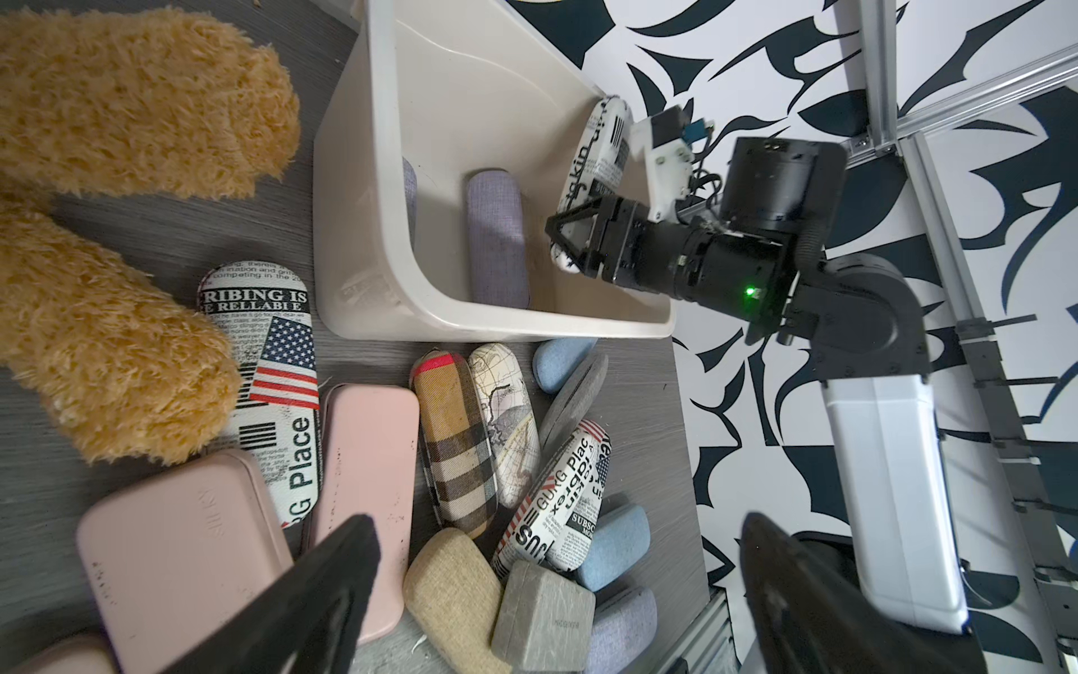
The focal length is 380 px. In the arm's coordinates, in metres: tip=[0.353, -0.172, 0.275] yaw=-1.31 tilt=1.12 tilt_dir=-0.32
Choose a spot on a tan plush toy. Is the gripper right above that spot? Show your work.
Tan plush toy: at (144, 104)
Spot straight below the gripper: (280, 507)
Offset right in the image ≈ -0.108 m
Offset up in the image ≈ 0.143 m
Image right, in the arm's axes = (cos(yaw), sin(yaw)) = (cos(-1.31), sin(-1.31)) = (0.258, -0.966)
Image up, in the arm's axes = (-sin(yaw), cos(yaw)) = (0.966, 0.258)
Move = offset right × image right + offset up × image up = -0.108 × (0.258, -0.966) + 0.143 × (0.966, 0.258) = (0.110, 0.141) m
New position = tip + move = (0.353, -0.172) + (0.110, 0.141) = (0.463, -0.031) m
Distance to move = √(0.110² + 0.141²) = 0.179 m
Lined up (within 0.02 m)? 0.179 ≥ 0.02, so no
